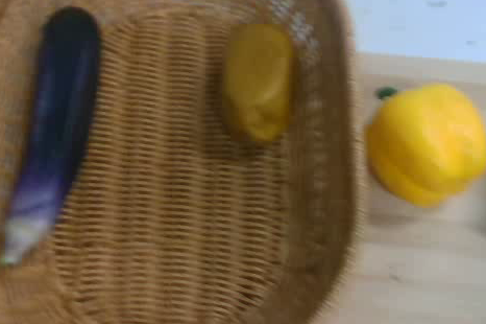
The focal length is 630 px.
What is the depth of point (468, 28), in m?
0.53
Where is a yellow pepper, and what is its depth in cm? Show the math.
Location: (427, 141)
Endpoints: (375, 173), (479, 113)
Span in pixels = √((479 - 375)² + (173 - 113)²) = 120 px
Real span ≈ 8.1 cm
Distance = focal length × real span / span in pixels = 630 × 8.1 / 120 = 42.5 cm
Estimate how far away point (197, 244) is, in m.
0.45
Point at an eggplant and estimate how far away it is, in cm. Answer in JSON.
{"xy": [70, 48], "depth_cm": 44.9}
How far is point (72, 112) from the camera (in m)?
0.44
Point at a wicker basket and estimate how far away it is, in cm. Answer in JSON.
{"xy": [197, 240], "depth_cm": 44.7}
